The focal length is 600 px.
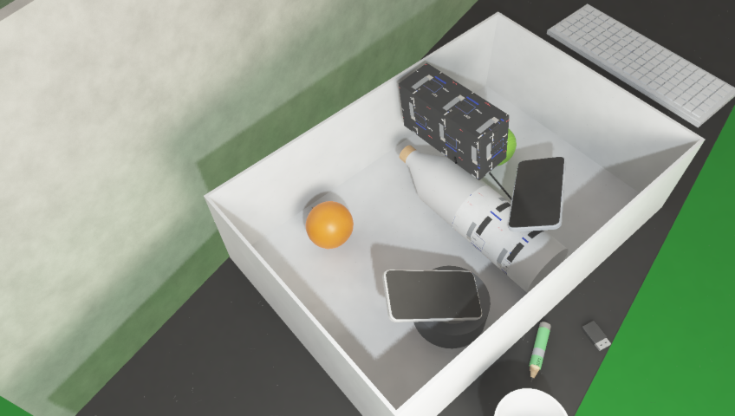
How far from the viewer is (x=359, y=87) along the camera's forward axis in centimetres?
150.8

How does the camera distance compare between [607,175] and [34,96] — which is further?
[607,175]

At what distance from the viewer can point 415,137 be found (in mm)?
1105

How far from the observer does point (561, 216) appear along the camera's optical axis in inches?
33.51

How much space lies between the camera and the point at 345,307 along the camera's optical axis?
911 millimetres

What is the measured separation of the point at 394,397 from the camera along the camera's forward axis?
2.721ft

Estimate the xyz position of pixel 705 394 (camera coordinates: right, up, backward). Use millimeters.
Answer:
(925, -512, -1638)

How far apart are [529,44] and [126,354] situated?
3.226 ft

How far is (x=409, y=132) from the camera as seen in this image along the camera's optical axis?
109.3 cm

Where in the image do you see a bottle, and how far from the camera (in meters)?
[483, 218], 0.899 meters

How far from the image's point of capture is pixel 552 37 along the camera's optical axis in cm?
125.7

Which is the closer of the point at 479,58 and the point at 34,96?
the point at 34,96

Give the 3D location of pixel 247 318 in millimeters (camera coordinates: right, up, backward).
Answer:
(-182, -168, -909)

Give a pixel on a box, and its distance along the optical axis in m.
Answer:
(454, 120), 0.874 m

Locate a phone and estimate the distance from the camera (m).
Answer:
(537, 195), 0.898 m

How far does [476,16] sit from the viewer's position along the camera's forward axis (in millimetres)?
1307

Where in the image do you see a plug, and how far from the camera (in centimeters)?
(595, 335), 86.6 centimeters

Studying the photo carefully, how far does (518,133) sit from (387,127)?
253mm

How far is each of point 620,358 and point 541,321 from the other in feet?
3.187

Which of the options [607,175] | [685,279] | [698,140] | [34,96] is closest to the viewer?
[34,96]

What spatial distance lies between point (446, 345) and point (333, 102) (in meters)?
0.756
